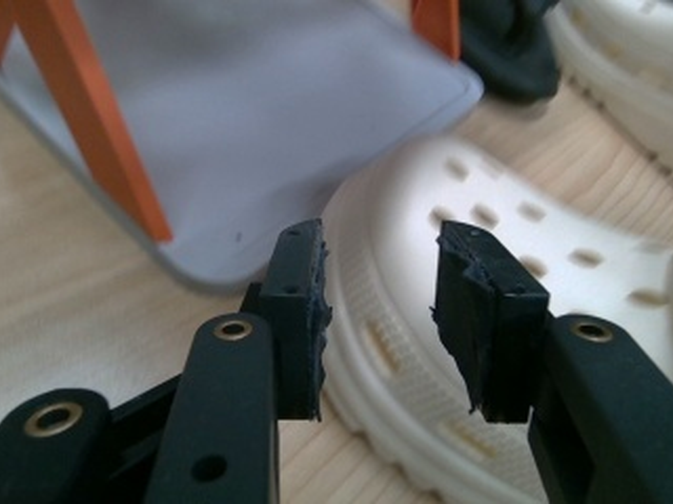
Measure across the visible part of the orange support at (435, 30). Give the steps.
True size ≈ 3.0 cm
Opposite edges: (415, 30), (459, 30)
Size in pixels = 459 - 415 = 44 px
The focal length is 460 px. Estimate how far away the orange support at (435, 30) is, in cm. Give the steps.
Depth = focal length * true size / size in pixels = 460 * 3.0 / 44 = 31.4 cm
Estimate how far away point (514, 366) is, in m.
0.08
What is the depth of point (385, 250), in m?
0.14
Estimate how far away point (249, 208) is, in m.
0.20
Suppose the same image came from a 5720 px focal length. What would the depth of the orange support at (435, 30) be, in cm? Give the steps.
Depth = focal length * true size / size in pixels = 5720 * 3.0 / 44 = 390.0 cm
